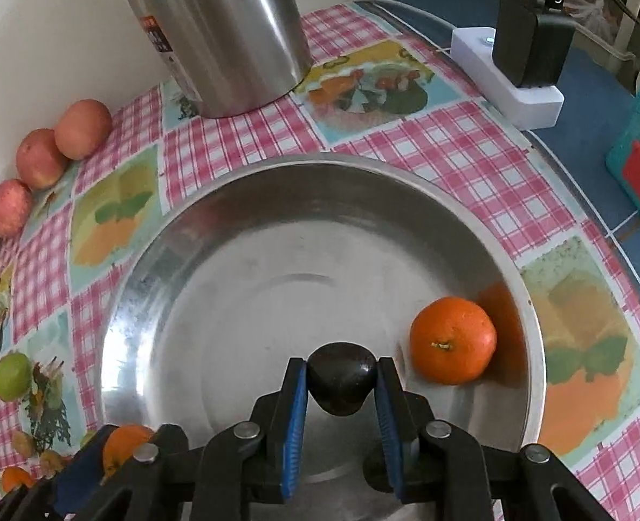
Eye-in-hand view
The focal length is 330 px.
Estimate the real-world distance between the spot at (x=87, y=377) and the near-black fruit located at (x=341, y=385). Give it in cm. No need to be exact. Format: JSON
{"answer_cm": 21}

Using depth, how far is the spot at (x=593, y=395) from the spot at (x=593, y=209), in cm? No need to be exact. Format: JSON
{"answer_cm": 12}

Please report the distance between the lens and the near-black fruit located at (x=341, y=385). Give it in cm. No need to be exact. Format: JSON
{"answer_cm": 11}

